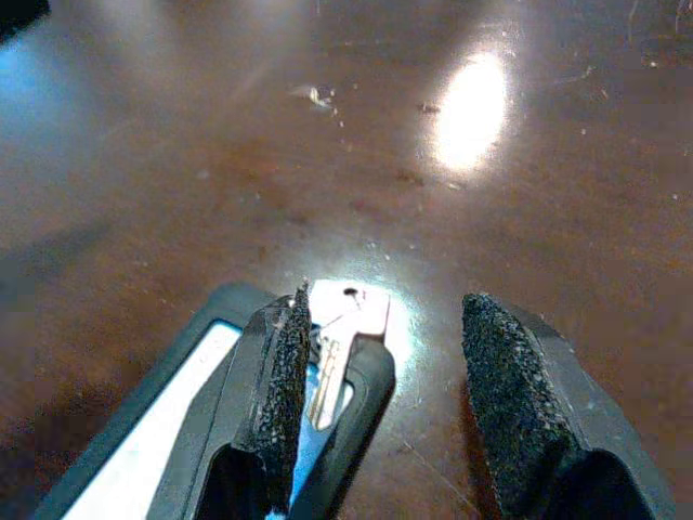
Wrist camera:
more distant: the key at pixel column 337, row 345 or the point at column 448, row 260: the point at column 448, row 260
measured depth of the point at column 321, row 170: 7.0 inches
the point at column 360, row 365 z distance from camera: 4.6 inches
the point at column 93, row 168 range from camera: 7.4 inches
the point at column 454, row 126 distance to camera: 7.4 inches
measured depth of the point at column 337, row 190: 6.7 inches
